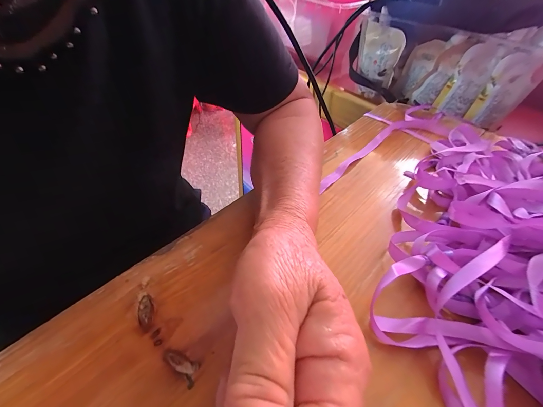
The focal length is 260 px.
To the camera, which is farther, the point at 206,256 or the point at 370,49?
the point at 370,49

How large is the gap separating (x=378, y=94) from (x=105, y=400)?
0.56 metres

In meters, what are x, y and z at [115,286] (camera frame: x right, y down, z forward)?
(-0.115, 0.061, 0.193)

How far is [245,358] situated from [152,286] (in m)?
0.13

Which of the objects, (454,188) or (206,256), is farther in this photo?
(454,188)

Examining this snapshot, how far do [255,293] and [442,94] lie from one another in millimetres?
495

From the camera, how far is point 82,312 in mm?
178

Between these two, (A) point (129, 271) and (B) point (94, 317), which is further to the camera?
(A) point (129, 271)

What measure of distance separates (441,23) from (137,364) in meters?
0.56

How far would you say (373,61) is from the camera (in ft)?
1.57

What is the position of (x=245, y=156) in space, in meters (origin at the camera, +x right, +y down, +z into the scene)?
(-0.091, -0.163, 0.900)

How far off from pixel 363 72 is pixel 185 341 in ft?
1.75

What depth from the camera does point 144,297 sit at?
0.19 meters

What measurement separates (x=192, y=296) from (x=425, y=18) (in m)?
0.51

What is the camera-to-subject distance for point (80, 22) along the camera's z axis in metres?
0.15

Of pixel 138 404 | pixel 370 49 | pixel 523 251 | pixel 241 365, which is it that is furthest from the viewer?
pixel 370 49

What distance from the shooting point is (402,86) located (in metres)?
0.48

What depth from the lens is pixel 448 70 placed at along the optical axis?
41.4 centimetres

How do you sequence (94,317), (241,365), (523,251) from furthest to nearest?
(523,251) > (94,317) > (241,365)

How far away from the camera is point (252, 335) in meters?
0.09

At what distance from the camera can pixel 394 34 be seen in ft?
1.42

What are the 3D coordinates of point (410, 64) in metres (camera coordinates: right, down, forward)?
(0.240, -0.241, 0.452)

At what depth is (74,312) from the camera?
0.584 ft
